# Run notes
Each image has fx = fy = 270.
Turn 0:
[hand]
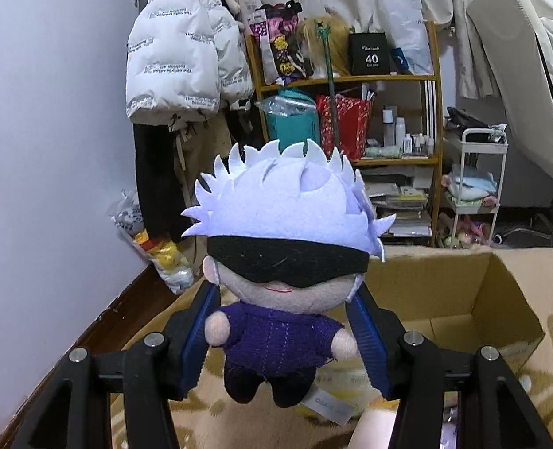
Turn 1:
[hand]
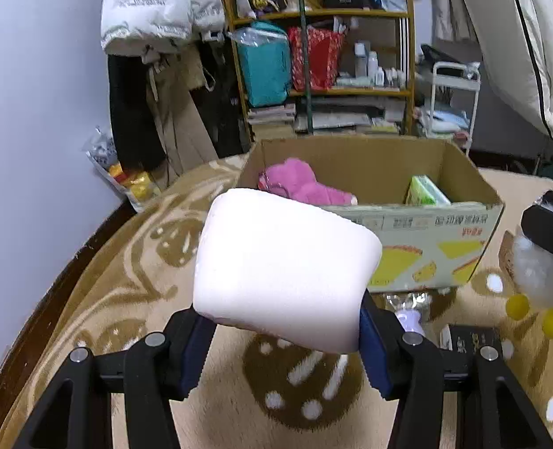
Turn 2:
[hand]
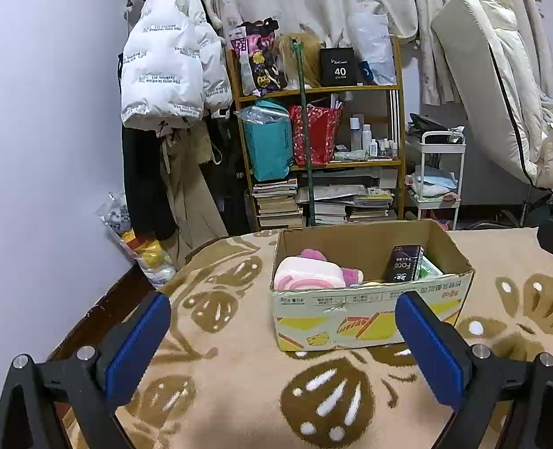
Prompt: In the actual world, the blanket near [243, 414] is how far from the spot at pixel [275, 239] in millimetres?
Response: About 420 mm.

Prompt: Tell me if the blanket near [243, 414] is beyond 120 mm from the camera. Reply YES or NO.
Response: YES.

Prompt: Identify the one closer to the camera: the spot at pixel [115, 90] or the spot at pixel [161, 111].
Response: The spot at pixel [161, 111].

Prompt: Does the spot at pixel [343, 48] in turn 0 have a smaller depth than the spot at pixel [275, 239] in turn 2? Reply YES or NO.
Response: NO.

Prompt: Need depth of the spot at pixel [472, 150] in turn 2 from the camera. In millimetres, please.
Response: About 1176 mm.

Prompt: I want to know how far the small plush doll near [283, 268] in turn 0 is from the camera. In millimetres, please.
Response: About 91 mm.

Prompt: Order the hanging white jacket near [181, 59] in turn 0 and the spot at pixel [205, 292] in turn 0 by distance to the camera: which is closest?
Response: The spot at pixel [205, 292] in turn 0.

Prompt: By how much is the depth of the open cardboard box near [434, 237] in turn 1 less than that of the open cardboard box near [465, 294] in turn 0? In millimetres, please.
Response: 89 mm.

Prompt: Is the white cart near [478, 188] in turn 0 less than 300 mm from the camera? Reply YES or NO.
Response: NO.

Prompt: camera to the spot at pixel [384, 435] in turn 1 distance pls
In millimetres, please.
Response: About 160 mm.

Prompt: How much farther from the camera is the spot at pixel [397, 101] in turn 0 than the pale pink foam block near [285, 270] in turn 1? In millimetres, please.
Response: 966 mm.

